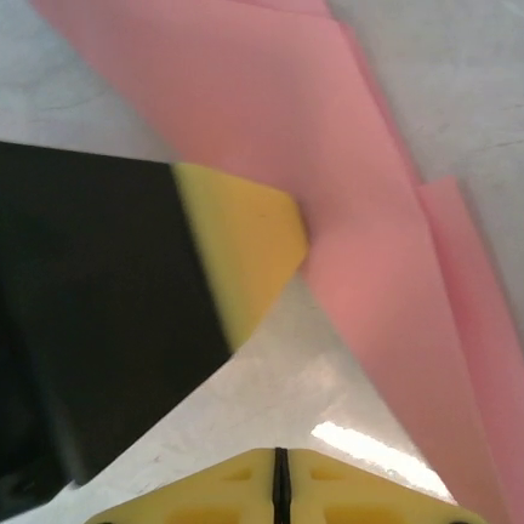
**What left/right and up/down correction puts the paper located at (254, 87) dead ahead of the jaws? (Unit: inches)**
Shift it 0.3 in left and 2.6 in up.

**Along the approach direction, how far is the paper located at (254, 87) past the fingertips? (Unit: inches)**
2.5 in in the pointing direction.

